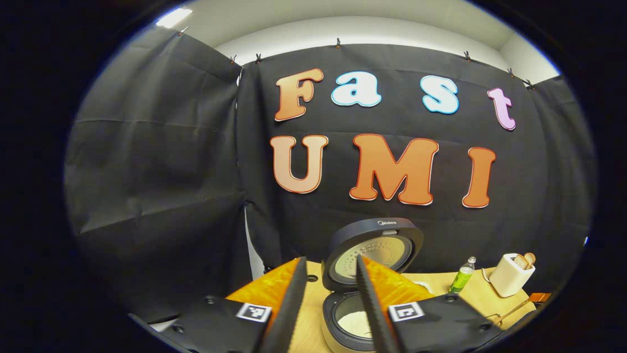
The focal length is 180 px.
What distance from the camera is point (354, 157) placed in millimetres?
763

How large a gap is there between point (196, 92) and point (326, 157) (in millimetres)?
805

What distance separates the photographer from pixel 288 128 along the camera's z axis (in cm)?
89.9

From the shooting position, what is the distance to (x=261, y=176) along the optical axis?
1032 millimetres

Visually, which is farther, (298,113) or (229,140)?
(229,140)

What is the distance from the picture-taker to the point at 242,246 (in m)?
1.010

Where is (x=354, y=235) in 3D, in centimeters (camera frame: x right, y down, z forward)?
(7.2, 12.0, 29.9)

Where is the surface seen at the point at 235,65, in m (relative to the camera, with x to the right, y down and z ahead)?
(-0.560, -0.876, 0.929)

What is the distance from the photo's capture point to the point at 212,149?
0.840m

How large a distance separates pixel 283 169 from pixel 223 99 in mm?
629

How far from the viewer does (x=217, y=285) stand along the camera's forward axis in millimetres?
745

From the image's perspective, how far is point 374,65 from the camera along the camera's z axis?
27.00 inches

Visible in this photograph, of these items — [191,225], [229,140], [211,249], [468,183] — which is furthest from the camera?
[229,140]

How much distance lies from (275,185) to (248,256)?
0.608 meters

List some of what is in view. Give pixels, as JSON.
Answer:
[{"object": "cooker", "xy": [362, 292]}]

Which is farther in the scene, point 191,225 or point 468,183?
point 191,225

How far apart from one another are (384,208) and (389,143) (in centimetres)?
31.9

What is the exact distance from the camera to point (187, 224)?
0.648 m
